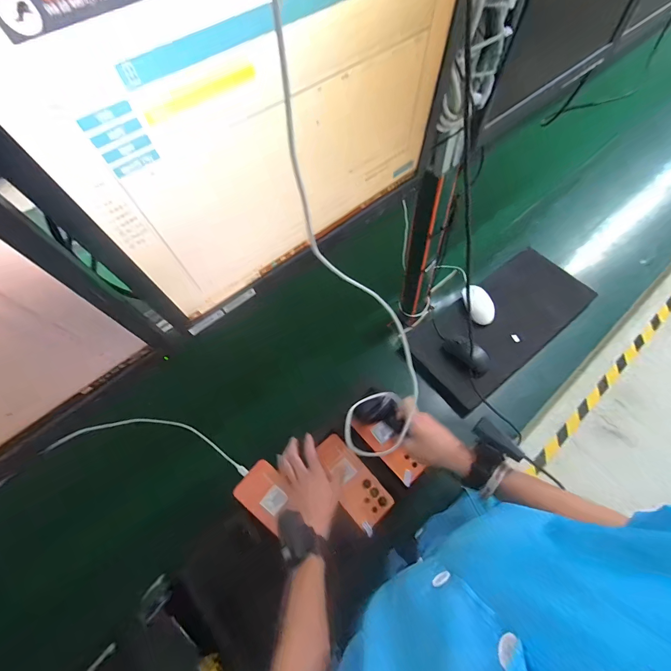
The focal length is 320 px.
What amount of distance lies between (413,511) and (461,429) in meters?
0.232

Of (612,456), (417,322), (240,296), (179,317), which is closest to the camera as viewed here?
(179,317)

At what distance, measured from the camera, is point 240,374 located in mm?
597

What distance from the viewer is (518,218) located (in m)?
1.018

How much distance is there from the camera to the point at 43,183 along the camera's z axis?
185mm

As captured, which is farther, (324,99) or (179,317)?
(179,317)

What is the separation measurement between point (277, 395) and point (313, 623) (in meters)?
0.340

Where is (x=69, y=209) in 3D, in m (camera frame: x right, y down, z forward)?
(-0.162, -0.077, 0.203)

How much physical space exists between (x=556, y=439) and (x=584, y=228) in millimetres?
865

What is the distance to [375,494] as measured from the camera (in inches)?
23.10

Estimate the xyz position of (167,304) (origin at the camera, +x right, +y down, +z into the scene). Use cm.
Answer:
(-16.0, -2.9, 31.2)

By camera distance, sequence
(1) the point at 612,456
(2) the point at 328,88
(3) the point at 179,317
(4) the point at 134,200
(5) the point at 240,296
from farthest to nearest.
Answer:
(1) the point at 612,456 → (5) the point at 240,296 → (3) the point at 179,317 → (2) the point at 328,88 → (4) the point at 134,200

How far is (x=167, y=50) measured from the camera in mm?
180

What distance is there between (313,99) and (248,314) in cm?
37.7

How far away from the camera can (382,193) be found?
1.358ft

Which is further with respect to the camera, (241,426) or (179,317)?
(241,426)

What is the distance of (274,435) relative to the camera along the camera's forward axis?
61.7cm

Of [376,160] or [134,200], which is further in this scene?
[376,160]

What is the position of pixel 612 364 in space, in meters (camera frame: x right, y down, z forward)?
(1.288, 0.135, 1.470)

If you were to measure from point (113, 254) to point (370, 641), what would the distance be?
40.0 centimetres

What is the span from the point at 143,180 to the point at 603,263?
1169 millimetres

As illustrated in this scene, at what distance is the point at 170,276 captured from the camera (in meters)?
0.292

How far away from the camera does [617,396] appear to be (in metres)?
1.428
